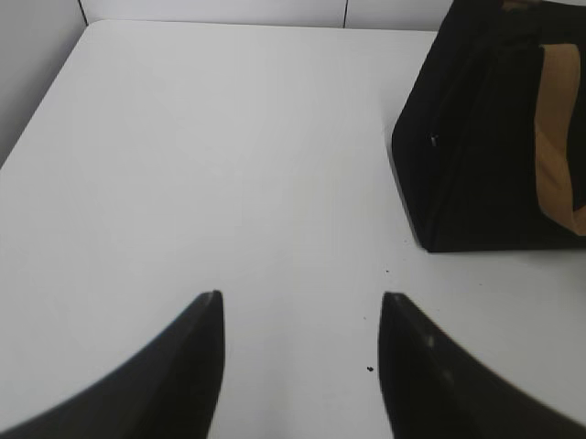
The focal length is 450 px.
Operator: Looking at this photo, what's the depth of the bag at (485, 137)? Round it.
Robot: Looks like 14 inches.
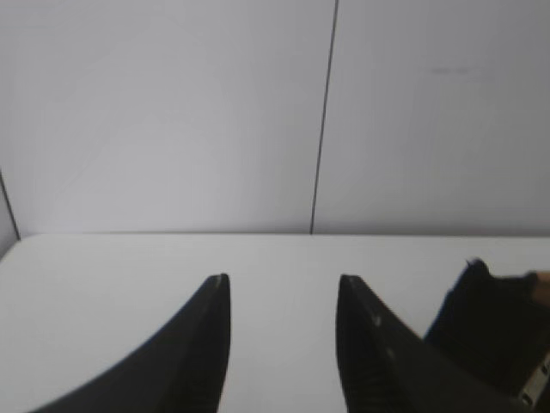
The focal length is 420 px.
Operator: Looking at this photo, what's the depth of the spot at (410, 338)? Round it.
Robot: Looks like 3 inches.
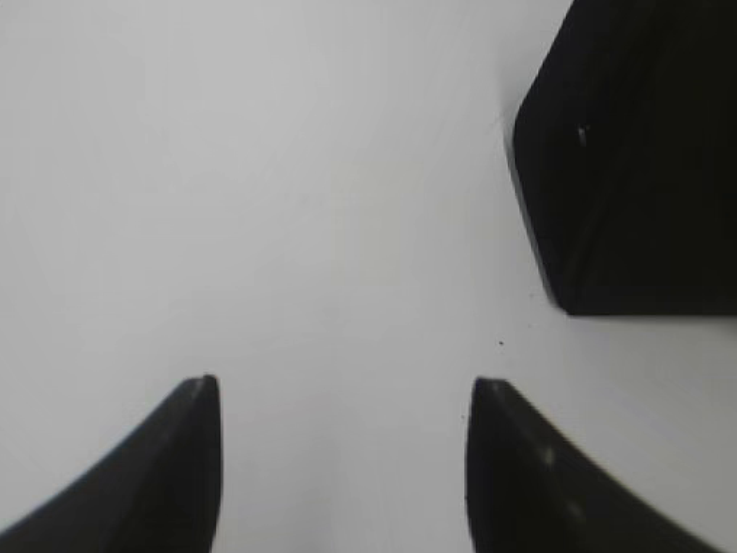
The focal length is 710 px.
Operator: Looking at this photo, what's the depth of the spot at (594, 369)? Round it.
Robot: Looks like 16 inches.
